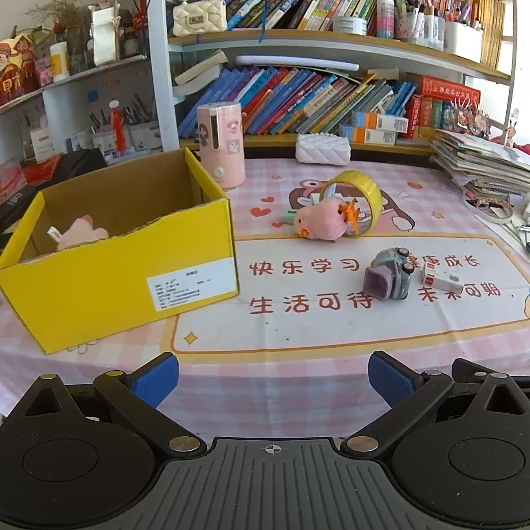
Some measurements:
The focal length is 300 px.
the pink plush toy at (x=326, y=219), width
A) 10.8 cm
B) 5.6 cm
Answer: B
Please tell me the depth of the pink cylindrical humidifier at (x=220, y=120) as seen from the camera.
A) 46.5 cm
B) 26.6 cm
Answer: A
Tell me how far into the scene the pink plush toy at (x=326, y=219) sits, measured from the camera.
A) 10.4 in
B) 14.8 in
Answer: B
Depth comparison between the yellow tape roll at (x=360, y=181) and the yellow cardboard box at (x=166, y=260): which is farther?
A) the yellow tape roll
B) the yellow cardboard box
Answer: A
